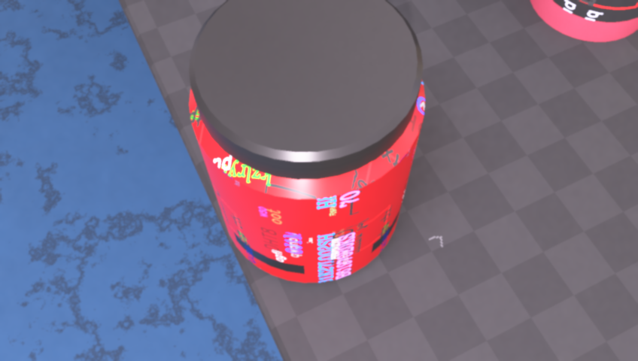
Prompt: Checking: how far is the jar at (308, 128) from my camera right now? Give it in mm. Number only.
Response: 186

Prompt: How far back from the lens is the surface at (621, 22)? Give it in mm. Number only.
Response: 324

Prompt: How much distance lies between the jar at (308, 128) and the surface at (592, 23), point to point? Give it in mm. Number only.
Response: 210

